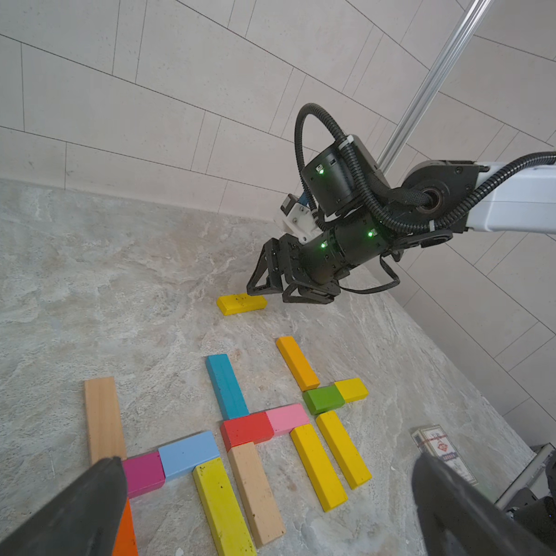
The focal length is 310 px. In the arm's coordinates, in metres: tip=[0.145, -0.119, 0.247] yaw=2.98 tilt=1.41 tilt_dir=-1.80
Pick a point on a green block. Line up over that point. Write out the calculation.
Green block: at (325, 398)
Spot straight below the gripper: below the image
Offset right in the image ≈ 0.191 m
Offset up in the image ≈ 0.232 m
Image right, in the arm's axes = (cos(yaw), sin(yaw)) = (cos(2.98), sin(2.98)) = (-0.987, 0.161)
Image up, in the arm's axes = (-sin(yaw), cos(yaw)) = (-0.161, -0.987)
Move = offset right × image right + offset up × image up = 0.191 × (-0.987, 0.161) + 0.232 × (-0.161, -0.987) = (-0.226, -0.198) m
Target = tip + move = (0.145, -0.119) + (-0.226, -0.198) = (-0.081, -0.317) m
Distance to move = √((-0.226)² + (-0.198)²) = 0.300 m
Lined up before moving (within 0.02 m)? 0.300 ≥ 0.02, so no
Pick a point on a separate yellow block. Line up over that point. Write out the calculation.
Separate yellow block: at (290, 352)
Spot straight below the gripper: below the image
Offset right in the image ≈ 0.137 m
Offset up in the image ≈ 0.296 m
Image right, in the arm's axes = (cos(yaw), sin(yaw)) = (cos(2.98), sin(2.98)) = (-0.987, 0.161)
Image up, in the arm's axes = (-sin(yaw), cos(yaw)) = (-0.161, -0.987)
Move = offset right × image right + offset up × image up = 0.137 × (-0.987, 0.161) + 0.296 × (-0.161, -0.987) = (-0.183, -0.270) m
Target = tip + move = (0.145, -0.119) + (-0.183, -0.270) = (-0.038, -0.389) m
Distance to move = √((-0.183)² + (-0.270)²) = 0.326 m
Lined up before moving (within 0.02 m)? 0.326 ≥ 0.02, so no
